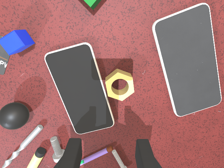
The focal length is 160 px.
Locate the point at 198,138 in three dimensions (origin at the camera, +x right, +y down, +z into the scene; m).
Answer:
(0.156, 0.099, 0.283)

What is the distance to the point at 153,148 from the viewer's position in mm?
288

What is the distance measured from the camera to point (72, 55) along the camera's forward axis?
0.215 m

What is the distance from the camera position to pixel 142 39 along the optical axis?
219 mm

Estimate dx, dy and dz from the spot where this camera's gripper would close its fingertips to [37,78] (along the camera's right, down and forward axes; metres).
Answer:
(-0.109, -0.056, 0.118)

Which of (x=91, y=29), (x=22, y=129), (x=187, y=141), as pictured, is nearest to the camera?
(x=91, y=29)

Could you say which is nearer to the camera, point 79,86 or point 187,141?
point 79,86

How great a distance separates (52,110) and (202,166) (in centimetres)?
30.3

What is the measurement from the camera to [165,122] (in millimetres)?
269

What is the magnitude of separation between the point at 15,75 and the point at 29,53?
0.041m

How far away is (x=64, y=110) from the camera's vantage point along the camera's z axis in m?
0.254

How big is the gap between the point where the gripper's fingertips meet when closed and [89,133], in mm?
164

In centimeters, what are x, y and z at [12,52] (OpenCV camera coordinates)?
(-12.1, -3.8, 19.1)

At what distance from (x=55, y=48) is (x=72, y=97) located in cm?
7.5

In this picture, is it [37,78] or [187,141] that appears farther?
[187,141]

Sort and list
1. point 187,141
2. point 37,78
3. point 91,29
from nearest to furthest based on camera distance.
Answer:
point 91,29
point 37,78
point 187,141

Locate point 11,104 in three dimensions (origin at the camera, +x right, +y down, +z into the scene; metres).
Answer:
(-0.143, 0.030, 0.223)

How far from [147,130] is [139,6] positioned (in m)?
0.198

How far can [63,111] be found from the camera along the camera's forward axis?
25.5cm

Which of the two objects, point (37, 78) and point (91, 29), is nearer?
point (91, 29)

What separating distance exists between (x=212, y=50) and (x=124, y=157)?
23.1 cm

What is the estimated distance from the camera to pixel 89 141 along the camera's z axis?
27.8cm

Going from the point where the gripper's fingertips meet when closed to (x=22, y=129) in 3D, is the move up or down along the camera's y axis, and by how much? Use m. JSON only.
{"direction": "down", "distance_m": 0.029}

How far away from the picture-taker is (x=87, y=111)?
0.810 ft

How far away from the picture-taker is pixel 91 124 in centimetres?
25.6

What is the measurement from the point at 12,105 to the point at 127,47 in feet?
0.601

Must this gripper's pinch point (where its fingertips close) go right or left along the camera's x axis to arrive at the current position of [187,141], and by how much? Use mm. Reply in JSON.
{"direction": "right", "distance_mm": 140}
